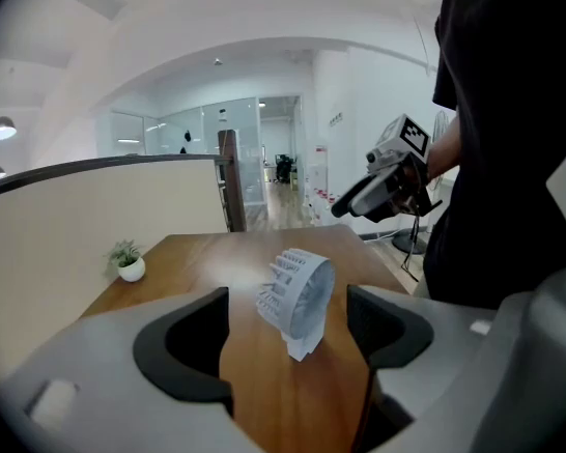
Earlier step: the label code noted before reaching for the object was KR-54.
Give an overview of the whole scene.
A gripper with black fingers reaches over a brown wooden table towards a pale, round-faced object with a ribbed back. A small potted plant sits near a low partition on the left, and a person in dark clothing stands on the right holding a device with a black-and-white marker. Behind them is a bright white interior with glass partitions and an open doorway.
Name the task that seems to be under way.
Grasping the pale, ribbed round object
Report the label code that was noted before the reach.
KR-54
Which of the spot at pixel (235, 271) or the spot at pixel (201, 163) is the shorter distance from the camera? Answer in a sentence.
Between the spot at pixel (201, 163) and the spot at pixel (235, 271), the nearer to the camera turns out to be the spot at pixel (235, 271).
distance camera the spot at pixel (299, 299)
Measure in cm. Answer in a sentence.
The spot at pixel (299, 299) sits 10 centimetres from the camera.
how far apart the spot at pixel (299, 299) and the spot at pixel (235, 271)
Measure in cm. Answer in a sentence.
The spot at pixel (235, 271) lies at a distance from the spot at pixel (299, 299) of about 24 centimetres.
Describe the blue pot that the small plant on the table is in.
The small plant's pot is white, not blue.
